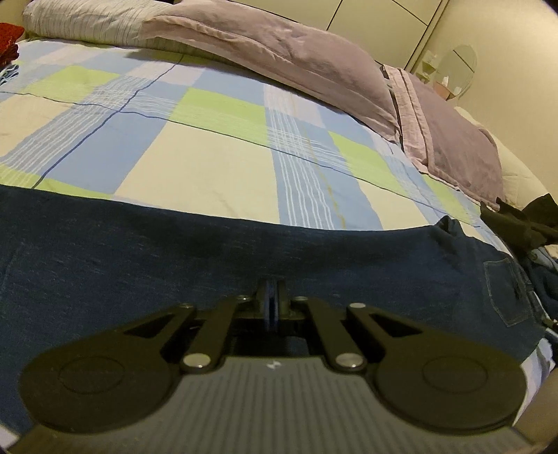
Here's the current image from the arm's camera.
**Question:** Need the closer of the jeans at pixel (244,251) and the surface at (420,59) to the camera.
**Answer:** The jeans at pixel (244,251)

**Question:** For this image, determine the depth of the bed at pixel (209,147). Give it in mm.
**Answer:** 298mm

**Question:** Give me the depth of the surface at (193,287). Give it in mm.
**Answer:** 148mm

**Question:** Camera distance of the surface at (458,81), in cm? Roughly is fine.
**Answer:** 141cm

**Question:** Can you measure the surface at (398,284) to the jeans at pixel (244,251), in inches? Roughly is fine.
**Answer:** 5in

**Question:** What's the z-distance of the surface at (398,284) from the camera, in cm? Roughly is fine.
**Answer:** 21cm

